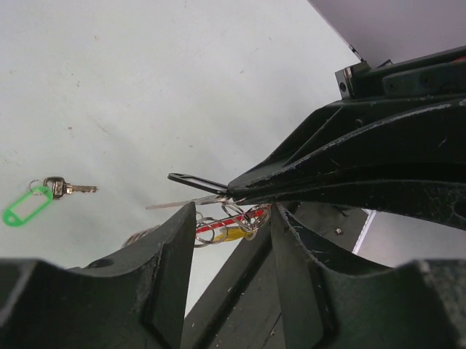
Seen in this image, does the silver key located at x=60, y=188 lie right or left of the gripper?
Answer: left
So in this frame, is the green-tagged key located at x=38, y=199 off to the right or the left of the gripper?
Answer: left
